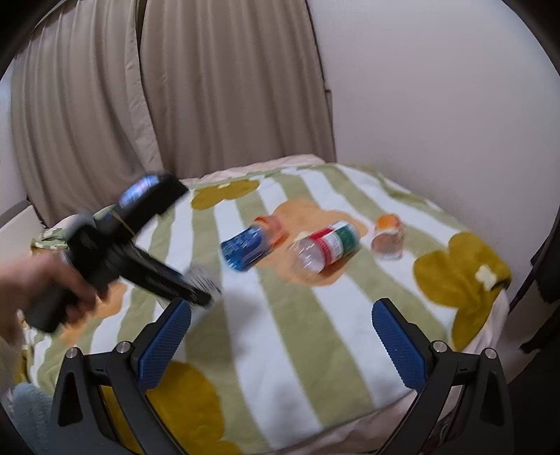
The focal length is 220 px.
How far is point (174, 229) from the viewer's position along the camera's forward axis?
0.559 metres

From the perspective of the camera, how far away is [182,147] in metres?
0.904

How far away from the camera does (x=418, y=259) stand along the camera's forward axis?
0.318 metres

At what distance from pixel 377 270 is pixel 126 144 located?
1085 mm

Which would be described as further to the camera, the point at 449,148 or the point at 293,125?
the point at 293,125

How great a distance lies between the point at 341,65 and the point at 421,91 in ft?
1.589

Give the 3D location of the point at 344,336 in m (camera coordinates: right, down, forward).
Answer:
(0.080, 0.129, 0.248)

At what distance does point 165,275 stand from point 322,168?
23.35 inches

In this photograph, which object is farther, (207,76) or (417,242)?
(207,76)

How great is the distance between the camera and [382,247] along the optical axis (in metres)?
0.350

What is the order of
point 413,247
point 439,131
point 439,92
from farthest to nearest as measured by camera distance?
point 439,131 > point 439,92 > point 413,247

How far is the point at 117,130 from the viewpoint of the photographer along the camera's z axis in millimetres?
672

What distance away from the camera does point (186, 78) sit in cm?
71.6

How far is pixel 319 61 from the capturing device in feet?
2.791

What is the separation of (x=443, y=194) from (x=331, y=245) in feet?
1.781

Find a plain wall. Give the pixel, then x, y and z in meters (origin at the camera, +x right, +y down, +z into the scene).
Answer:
(438, 105), at (0.480, -0.404, 0.432)

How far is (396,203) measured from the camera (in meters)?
0.494

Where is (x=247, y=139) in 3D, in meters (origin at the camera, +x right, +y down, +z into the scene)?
(-0.179, -0.499, 1.009)
